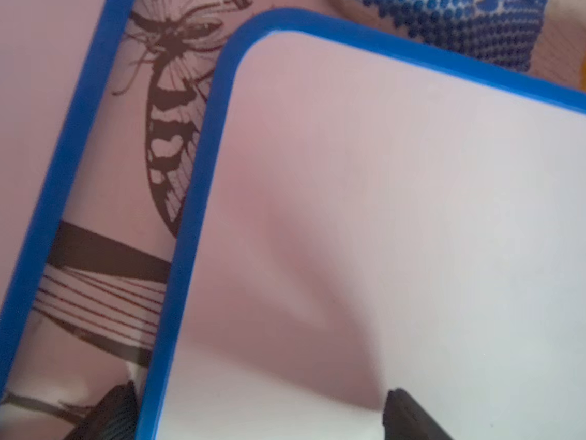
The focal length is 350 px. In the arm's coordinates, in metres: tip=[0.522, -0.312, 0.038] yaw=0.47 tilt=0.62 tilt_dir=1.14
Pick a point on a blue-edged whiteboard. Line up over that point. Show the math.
Blue-edged whiteboard: at (452, 231)
Where the gripper would land: (257, 401)
Error right in the image ≈ 0.051 m
Error up in the image ≈ 0.044 m
Image right, in the arm's axes = (cos(yaw), sin(yaw)) = (cos(0.47), sin(0.47)) = (0.892, 0.453)
Image up, in the arm's axes = (-sin(yaw), cos(yaw)) = (-0.453, 0.892)
Move = error right × image right + error up × image up = 0.051 × (0.892, 0.453) + 0.044 × (-0.453, 0.892) = (0.026, 0.062) m
Target = tip + move = (0.522, -0.312) + (0.026, 0.062) = (0.548, -0.250) m
Length of the move = √(0.026² + 0.062²) = 0.067 m
Lined up to begin with (within 0.02 m)? 0.067 ≥ 0.02, so no
